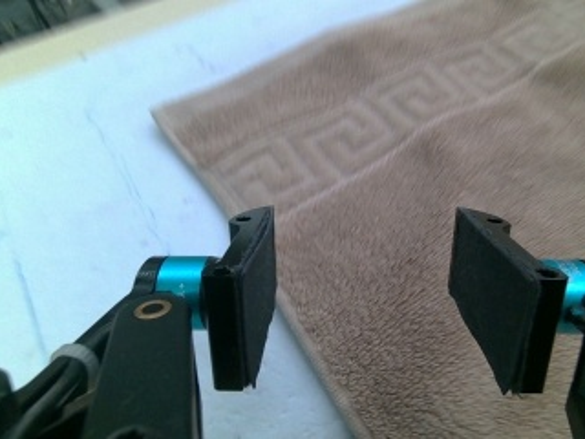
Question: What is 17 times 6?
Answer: 17 times 6 is 102.

Question: Kindly provide the distance between point (238,342) and the towel at (487,138). Use cm.
Answer: 16.6 cm

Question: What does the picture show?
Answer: A robot gripper with two black fingers is held open over a brown towel lying on a pale surface.

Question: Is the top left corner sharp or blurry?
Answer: Blurry

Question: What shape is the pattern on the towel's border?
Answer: Angular, squared spirals

